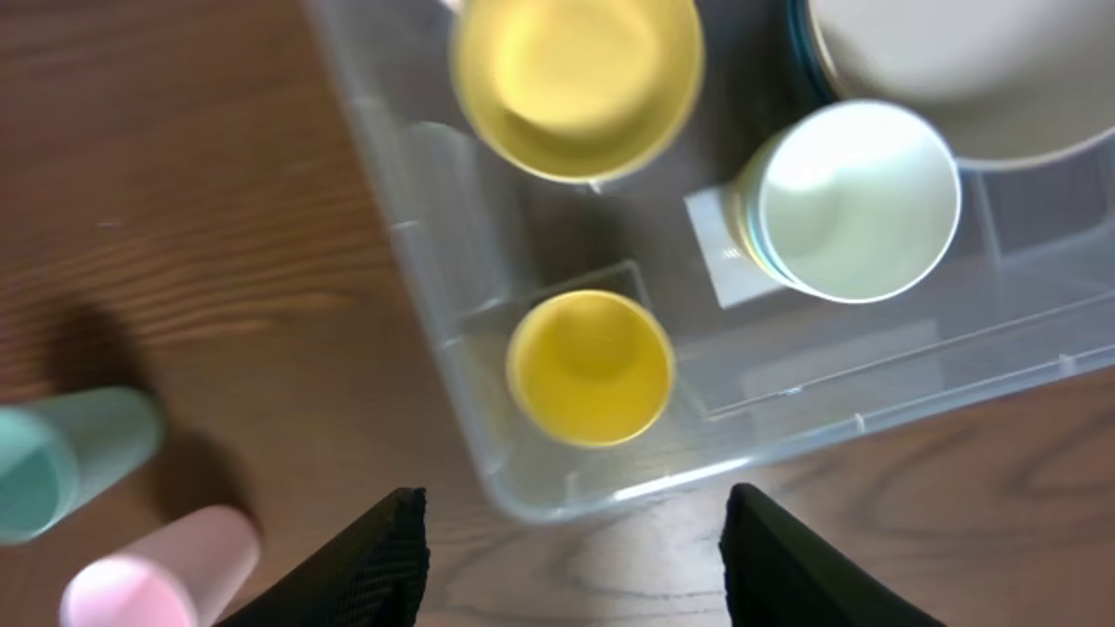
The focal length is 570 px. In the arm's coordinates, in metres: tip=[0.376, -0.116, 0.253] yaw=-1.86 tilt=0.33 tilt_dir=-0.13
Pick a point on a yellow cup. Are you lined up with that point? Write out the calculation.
Yellow cup: at (579, 70)
Going straight down, the gripper lands at: (583, 312)
Offset right in the picture ~ -0.003 m
Offset up in the picture ~ 0.138 m
Picture right, in the arm's axes = (cos(yaw), sin(yaw)) = (cos(-1.86), sin(-1.86)) = (-0.285, -0.958)
Picture up, in the arm's axes = (-sin(yaw), cos(yaw)) = (0.958, -0.285)
Move = offset right * picture right + offset up * picture up = -0.003 * (-0.285, -0.958) + 0.138 * (0.958, -0.285) = (0.133, -0.036) m
Goal = tip + move = (0.376, -0.116) + (0.133, -0.036) = (0.509, -0.152) m
Distance to move = sqrt(0.133**2 + (-0.036)**2) = 0.138 m
Lined up (within 0.02 m)? 0.138 >= 0.02, so no
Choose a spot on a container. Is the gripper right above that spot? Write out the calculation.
Container: at (807, 371)
Going straight down, the gripper lands at: (583, 312)
Offset right in the picture ~ 0.142 m
Offset up in the picture ~ -0.035 m
Picture right, in the arm's axes = (cos(yaw), sin(yaw)) = (cos(-1.86), sin(-1.86)) = (-0.285, -0.958)
Picture up, in the arm's axes = (-sin(yaw), cos(yaw)) = (0.958, -0.285)
Move = offset right * picture right + offset up * picture up = 0.142 * (-0.285, -0.958) + (-0.035) * (0.958, -0.285) = (-0.074, -0.126) m
Goal = tip + move = (0.376, -0.116) + (-0.074, -0.126) = (0.302, -0.242) m
Distance to move = sqrt((-0.074)**2 + (-0.126)**2) = 0.146 m
Lined up (within 0.02 m)? 0.146 >= 0.02, so no
